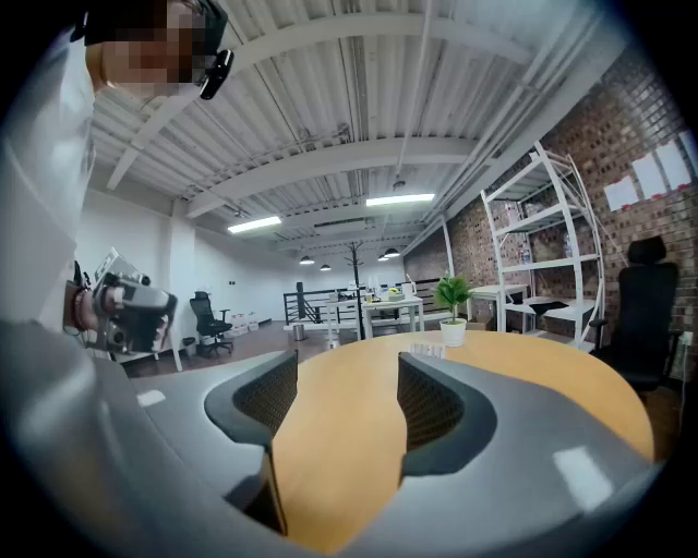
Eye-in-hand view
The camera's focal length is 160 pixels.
The distance between the camera and pixel [338, 265] comes out to 5.23 m.
The picture puts pixel [293, 340] at a depth of 3.36 m.
Relative to the camera, pixel [335, 153] sits at a depth of 2.01 m.
The depth of pixel [440, 233] is 4.16 m.
The z-distance from the camera to pixel [199, 275] is 3.10 m.
Of pixel [228, 243] and pixel [433, 198], the camera is closer to pixel [433, 198].
